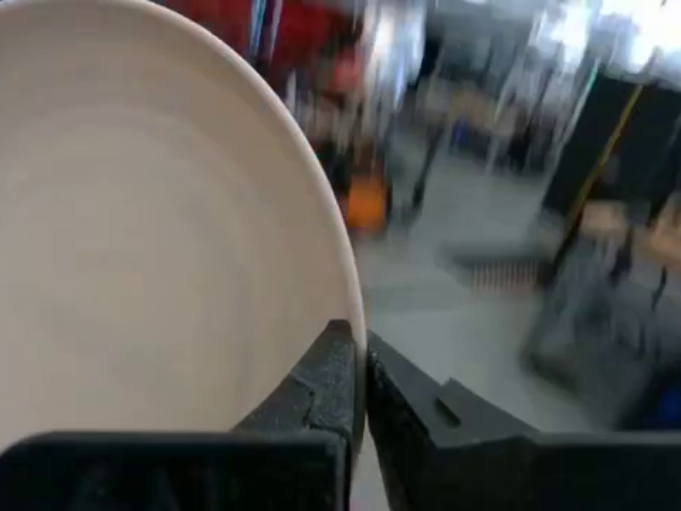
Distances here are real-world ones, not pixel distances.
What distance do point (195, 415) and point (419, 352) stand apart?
7.131 ft

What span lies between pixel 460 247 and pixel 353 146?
3.655 ft

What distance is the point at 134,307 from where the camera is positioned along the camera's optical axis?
0.136 metres

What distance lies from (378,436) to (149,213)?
0.095 meters

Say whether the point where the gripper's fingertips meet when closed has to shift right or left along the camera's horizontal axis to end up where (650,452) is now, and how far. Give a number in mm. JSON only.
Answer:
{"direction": "right", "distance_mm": 22}

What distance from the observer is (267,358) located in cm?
13.0

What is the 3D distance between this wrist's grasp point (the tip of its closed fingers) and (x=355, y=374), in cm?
2.6

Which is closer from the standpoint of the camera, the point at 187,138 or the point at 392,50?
the point at 187,138

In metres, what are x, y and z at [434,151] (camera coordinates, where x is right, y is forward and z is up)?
(0.768, 3.852, 0.859)

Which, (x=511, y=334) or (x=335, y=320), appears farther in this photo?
(x=511, y=334)

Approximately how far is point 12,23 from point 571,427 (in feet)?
7.662

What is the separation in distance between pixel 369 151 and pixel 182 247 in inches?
128.84

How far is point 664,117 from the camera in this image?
3.110 metres

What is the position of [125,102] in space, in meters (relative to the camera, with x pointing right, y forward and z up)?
(-0.065, 0.133, 0.046)

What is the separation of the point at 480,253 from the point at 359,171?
1.147 meters

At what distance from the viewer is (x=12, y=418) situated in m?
0.135

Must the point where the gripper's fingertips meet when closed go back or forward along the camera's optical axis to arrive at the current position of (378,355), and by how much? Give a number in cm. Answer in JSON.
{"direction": "back", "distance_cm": 2.4}

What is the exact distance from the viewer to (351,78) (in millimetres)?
3690

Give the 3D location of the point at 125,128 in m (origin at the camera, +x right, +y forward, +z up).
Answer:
(-0.066, 0.135, 0.039)

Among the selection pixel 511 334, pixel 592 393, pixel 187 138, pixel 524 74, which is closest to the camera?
pixel 187 138

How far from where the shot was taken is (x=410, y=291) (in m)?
2.750

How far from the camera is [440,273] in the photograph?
3067 mm

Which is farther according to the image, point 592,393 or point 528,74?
point 528,74

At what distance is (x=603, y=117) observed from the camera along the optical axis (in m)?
3.516

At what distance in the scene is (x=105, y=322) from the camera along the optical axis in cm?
13.6

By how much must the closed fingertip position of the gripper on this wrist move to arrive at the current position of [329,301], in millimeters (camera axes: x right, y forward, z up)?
(-5, 8, 7)

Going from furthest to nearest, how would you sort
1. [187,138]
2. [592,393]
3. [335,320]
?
[592,393]
[187,138]
[335,320]
